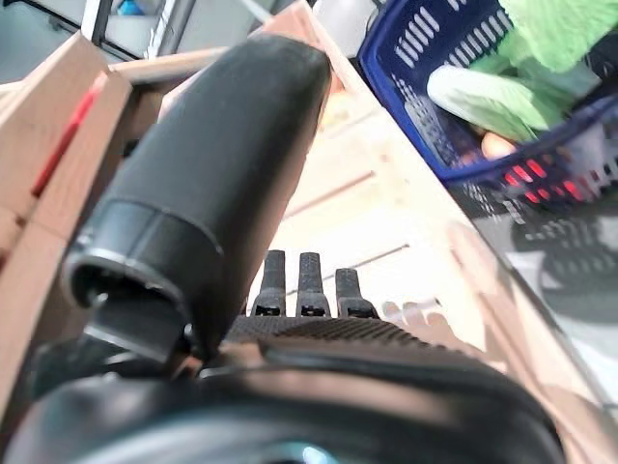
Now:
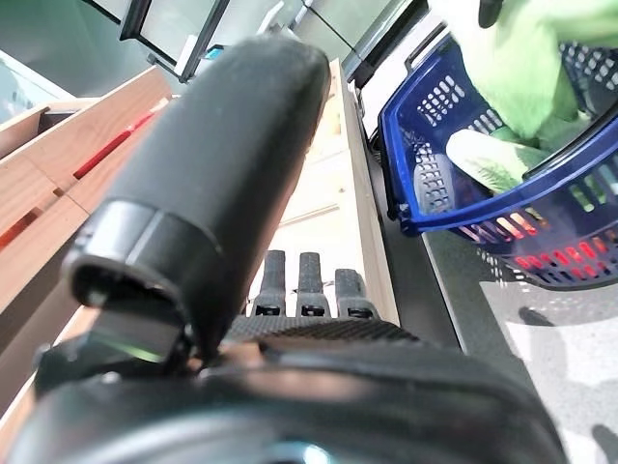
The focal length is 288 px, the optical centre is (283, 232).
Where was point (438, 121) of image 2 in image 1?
[416, 61]
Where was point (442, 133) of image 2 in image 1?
[421, 74]
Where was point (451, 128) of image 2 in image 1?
[429, 66]
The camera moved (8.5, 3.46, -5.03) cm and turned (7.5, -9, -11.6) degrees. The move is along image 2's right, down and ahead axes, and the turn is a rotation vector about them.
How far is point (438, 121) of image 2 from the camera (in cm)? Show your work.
In image 1: (416, 61)
Lens distortion: small
Without the rotation = (416, 61) rotated by (-7.5, 9, 11.6) degrees = (495, 130)
Shift in x = 495 - 438 = 57 px
Pixels from centre = 495 - 283 = 212 px
Depth = (focal length * move right - pixels from centre * move ahead) / shift = (288 * 8.5 - 212 * (-5.03)) / 57 = (2448 - (-1066.36)) / 57 = 3514.36 / 57 = 61.7 cm
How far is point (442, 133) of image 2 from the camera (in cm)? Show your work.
In image 1: (421, 74)
Lens distortion: small
Without the rotation = (421, 74) rotated by (-7.5, 9, 11.6) degrees = (499, 143)
Shift in x = 499 - 442 = 57 px
Pixels from centre = 499 - 283 = 216 px
Depth = (focal length * move right - pixels from centre * move ahead) / shift = (288 * 8.5 - 216 * (-5.03)) / 57 = (2448 - (-1086.48)) / 57 = 3534.48 / 57 = 62.0 cm
